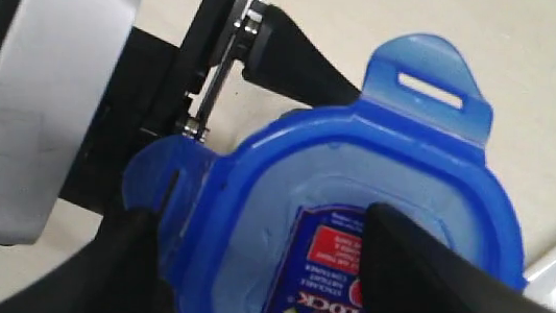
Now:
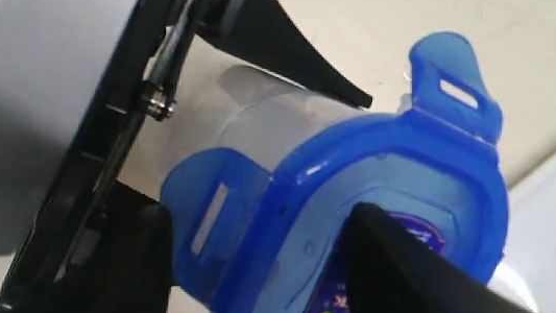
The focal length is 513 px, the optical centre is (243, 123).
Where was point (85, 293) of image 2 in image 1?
on the gripper
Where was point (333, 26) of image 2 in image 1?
hidden
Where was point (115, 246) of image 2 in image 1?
on the gripper
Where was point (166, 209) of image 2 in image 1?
on the gripper
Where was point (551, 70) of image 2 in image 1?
out of view
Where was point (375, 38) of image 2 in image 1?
hidden
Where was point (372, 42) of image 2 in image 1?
hidden
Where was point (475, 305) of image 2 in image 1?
on the gripper
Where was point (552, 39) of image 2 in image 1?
out of view
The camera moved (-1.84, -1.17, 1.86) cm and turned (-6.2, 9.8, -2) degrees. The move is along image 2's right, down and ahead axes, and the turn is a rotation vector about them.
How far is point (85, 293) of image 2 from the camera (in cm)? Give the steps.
In image 1: it moves with the camera, so can't triangulate
Estimated depth ≈ 7.7 cm
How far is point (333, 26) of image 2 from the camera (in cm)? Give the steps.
In image 1: hidden, so can't triangulate
Estimated depth ≈ 30.1 cm
